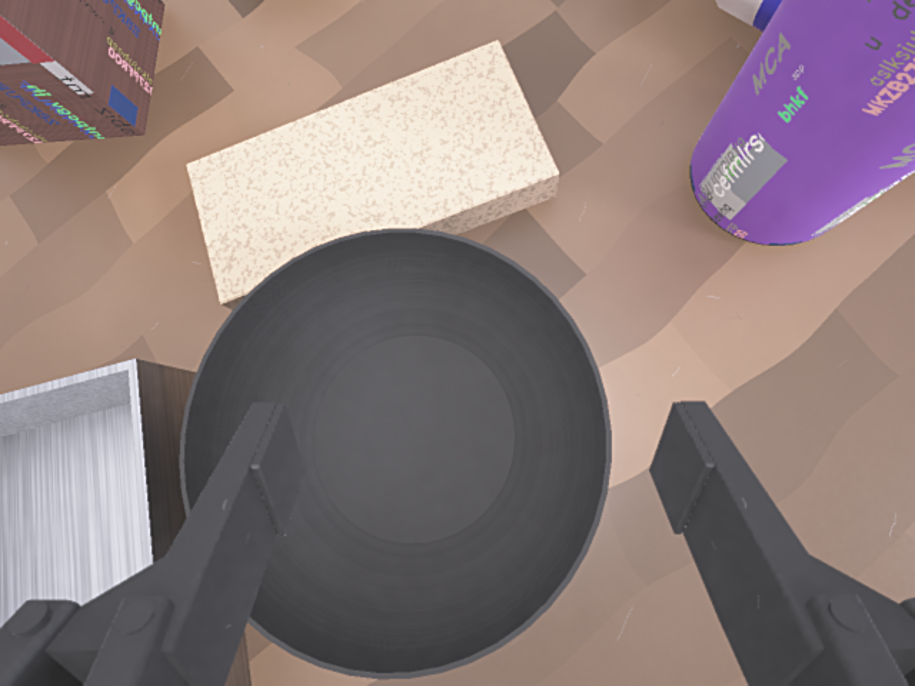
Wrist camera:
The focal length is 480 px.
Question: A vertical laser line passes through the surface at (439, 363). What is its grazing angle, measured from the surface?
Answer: 90 deg

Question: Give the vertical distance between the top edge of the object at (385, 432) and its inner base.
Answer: 4.3 centimeters

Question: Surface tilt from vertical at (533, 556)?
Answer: 36 deg

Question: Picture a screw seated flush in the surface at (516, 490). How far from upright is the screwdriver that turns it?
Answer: 31 deg

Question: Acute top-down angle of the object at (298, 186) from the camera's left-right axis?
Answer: 20 deg

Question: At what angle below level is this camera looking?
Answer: 76 deg

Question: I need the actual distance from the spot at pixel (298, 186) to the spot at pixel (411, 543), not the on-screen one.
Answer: 16.0 centimeters

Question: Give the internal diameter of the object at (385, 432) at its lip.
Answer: 14.3 centimeters

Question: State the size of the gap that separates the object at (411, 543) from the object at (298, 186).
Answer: 1.1 centimeters

